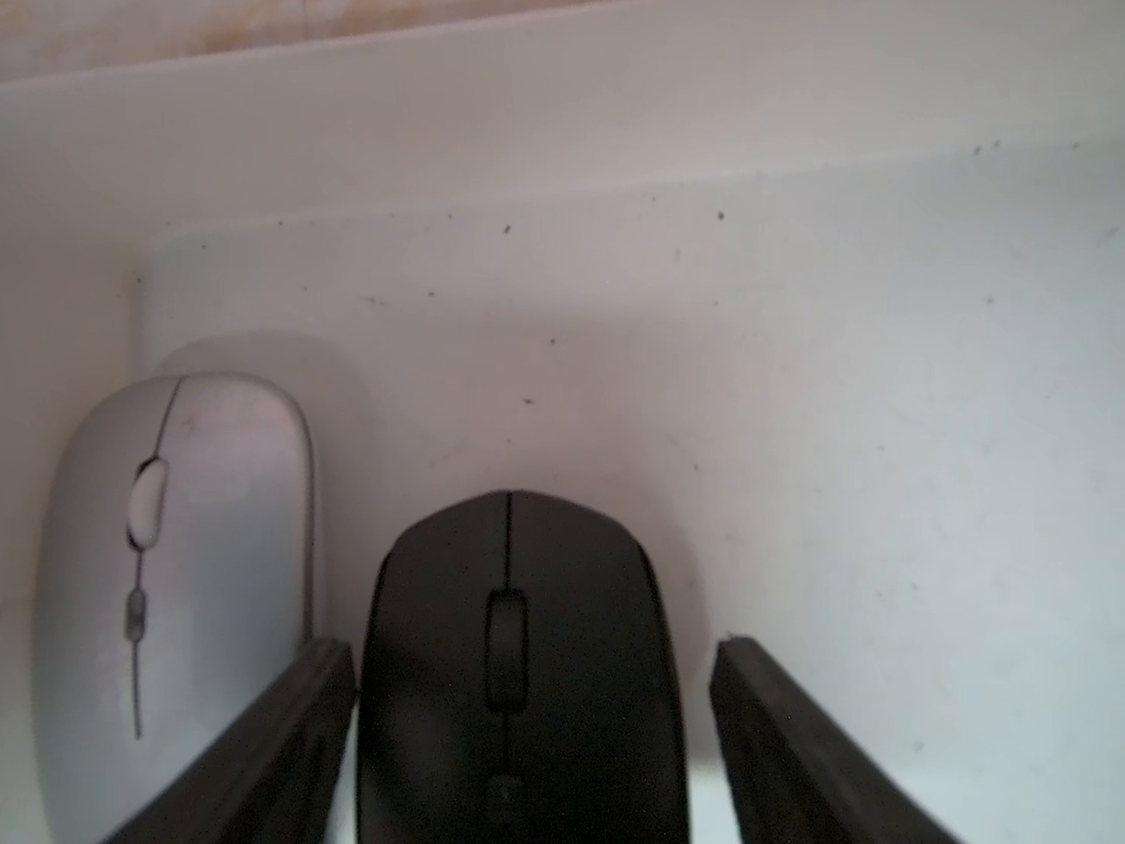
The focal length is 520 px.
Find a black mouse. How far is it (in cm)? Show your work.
Pixel: (521, 714)
Opposite edges: (363, 667), (674, 667)
Apparent size = 674 − 363 = 311 px
True size ≈ 5.3 cm
Distance from the camera = focal length × true size ÷ apparent size = 520 × 5.3 ÷ 311 = 8.9 cm
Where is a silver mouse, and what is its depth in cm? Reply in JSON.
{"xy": [178, 525], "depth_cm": 9.4}
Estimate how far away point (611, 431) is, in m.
0.111
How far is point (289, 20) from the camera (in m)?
0.124
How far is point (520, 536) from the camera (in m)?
0.092
